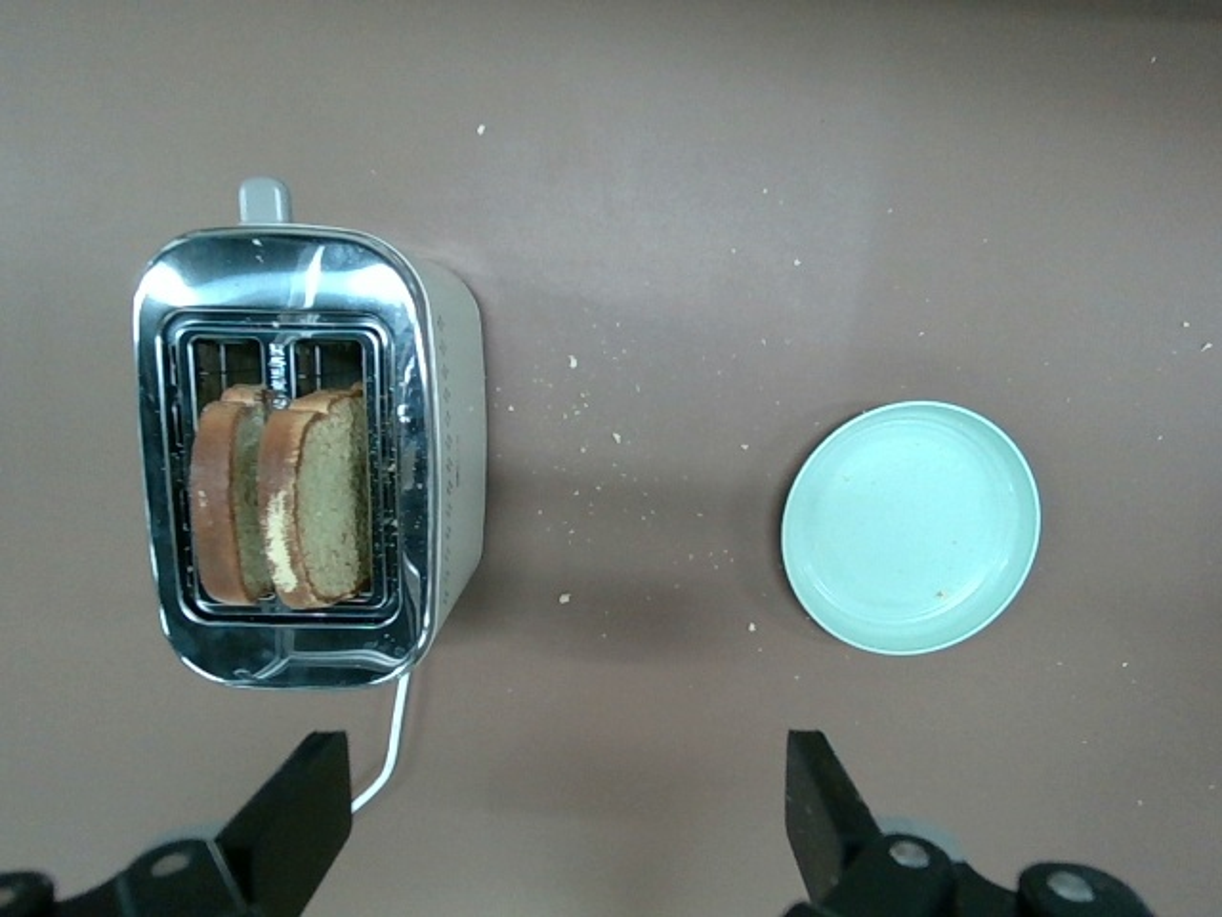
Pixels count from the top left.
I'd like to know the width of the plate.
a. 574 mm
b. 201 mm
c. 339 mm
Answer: b. 201 mm
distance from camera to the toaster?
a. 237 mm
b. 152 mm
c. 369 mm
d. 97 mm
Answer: c. 369 mm
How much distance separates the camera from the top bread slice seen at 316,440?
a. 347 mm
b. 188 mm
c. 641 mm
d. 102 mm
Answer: a. 347 mm
